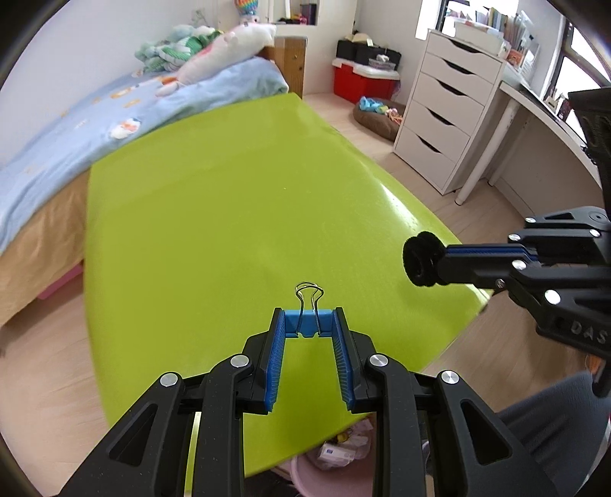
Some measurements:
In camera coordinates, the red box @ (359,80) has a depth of 1.205 m.
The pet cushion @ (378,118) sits 1.090 m from the camera.
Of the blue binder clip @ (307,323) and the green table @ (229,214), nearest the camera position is the blue binder clip.
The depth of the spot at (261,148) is 0.330 m.
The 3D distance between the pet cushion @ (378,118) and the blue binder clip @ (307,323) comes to 1.321 m.
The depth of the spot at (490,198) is 0.974 m.
